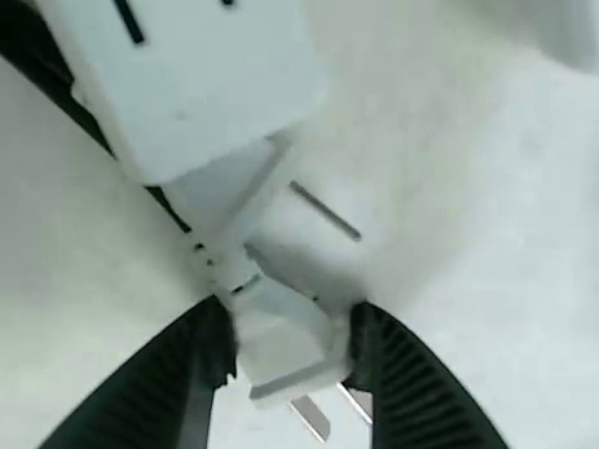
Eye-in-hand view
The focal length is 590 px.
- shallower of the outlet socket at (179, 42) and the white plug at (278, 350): The outlet socket.
